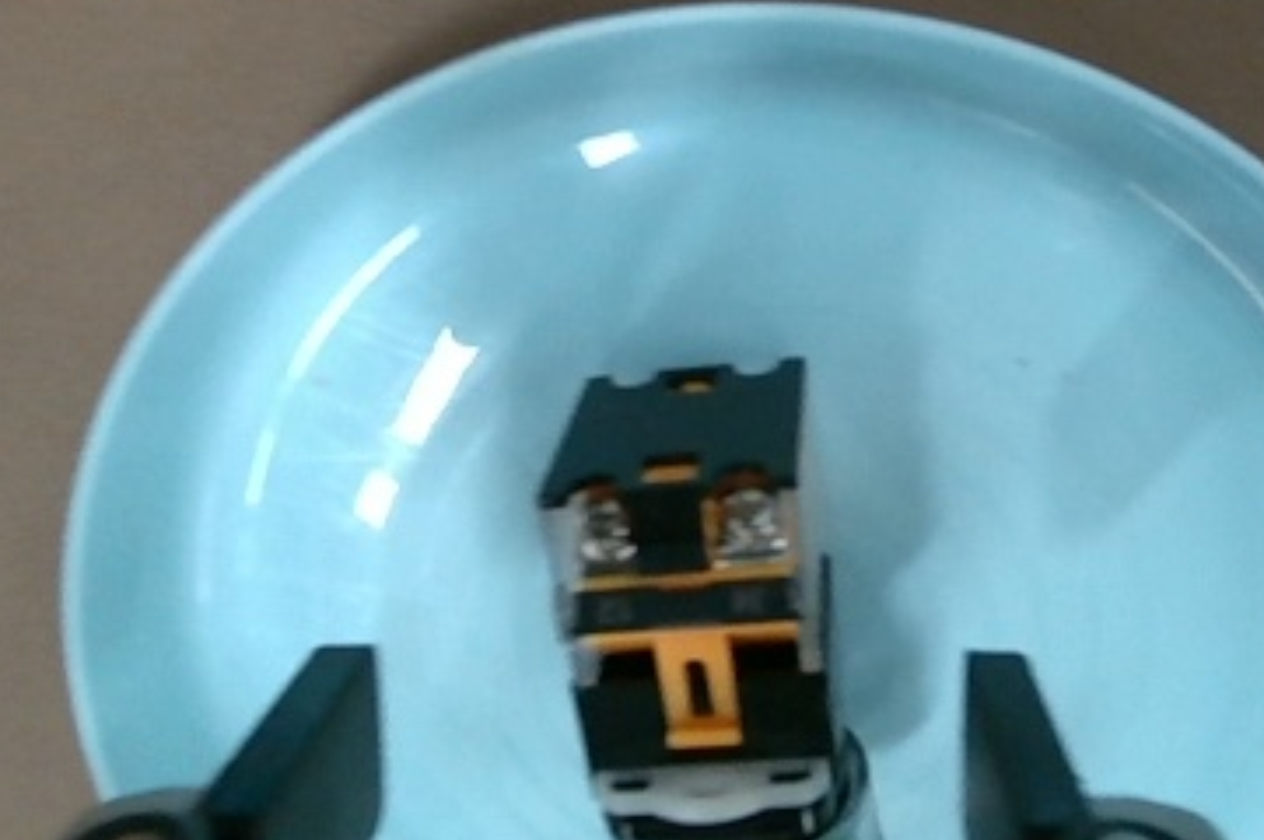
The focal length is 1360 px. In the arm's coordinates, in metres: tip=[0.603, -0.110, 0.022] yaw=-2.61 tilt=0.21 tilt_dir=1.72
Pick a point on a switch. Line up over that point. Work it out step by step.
Switch: at (702, 666)
Going straight down, the gripper lands at: (668, 755)
Offset right in the picture ≈ 0.006 m
Offset up in the picture ≈ 0.021 m
Picture right, in the arm's axes = (cos(yaw), sin(yaw)) = (cos(-2.61), sin(-2.61)) = (-0.862, -0.507)
Picture up, in the arm's axes = (-sin(yaw), cos(yaw)) = (0.507, -0.862)
Move = offset right × picture right + offset up × picture up = 0.006 × (-0.862, -0.507) + 0.021 × (0.507, -0.862) = (0.005, -0.021) m
Target = tip + move = (0.603, -0.110) + (0.005, -0.021) = (0.608, -0.131) m
Length of the move = √(0.005² + (-0.021)²) = 0.022 m
Lined up to begin with (within 0.02 m)? 0.022 ≥ 0.02, so no
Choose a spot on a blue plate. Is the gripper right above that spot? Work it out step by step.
Blue plate: at (1202, 439)
Going straight down, the gripper lands at: (668, 755)
Offset right in the picture ≈ 0.066 m
Offset up in the picture ≈ 0.033 m
Picture right, in the arm's axes = (cos(yaw), sin(yaw)) = (cos(-2.61), sin(-2.61)) = (-0.862, -0.507)
Picture up, in the arm's axes = (-sin(yaw), cos(yaw)) = (0.507, -0.862)
Move = offset right × picture right + offset up × picture up = 0.066 × (-0.862, -0.507) + 0.033 × (0.507, -0.862) = (-0.040, -0.062) m
Target = tip + move = (0.603, -0.110) + (-0.040, -0.062) = (0.563, -0.172) m
Length of the move = √((-0.040)² + (-0.062)²) = 0.074 m
Lined up (within 0.02 m)? 0.074 ≥ 0.02, so no
